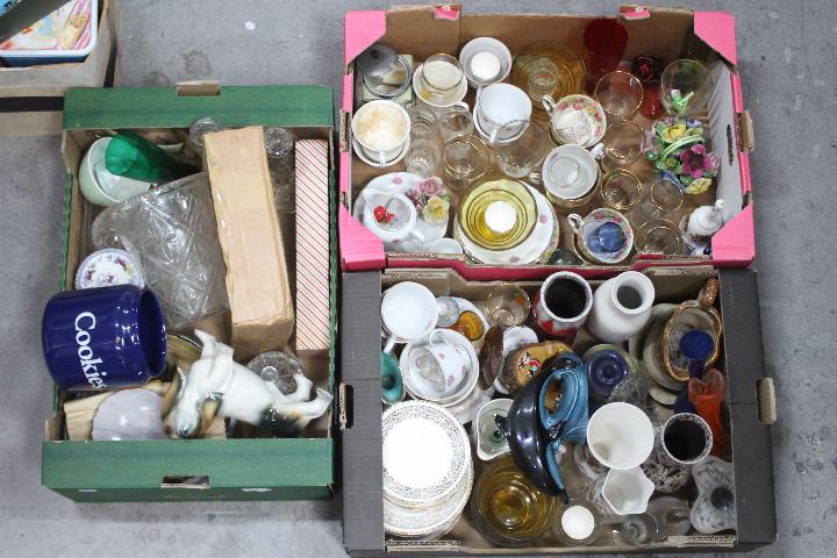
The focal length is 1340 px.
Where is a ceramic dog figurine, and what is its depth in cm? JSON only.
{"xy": [235, 396], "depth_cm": 183.5}
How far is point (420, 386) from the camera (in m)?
1.94
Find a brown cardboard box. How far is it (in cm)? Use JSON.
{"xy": [249, 242], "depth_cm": 191.0}
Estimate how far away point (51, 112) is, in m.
2.12
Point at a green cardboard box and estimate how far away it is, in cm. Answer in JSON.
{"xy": [191, 456], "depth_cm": 184.4}
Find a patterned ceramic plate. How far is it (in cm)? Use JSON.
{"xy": [422, 453], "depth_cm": 186.8}
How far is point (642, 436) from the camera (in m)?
1.84
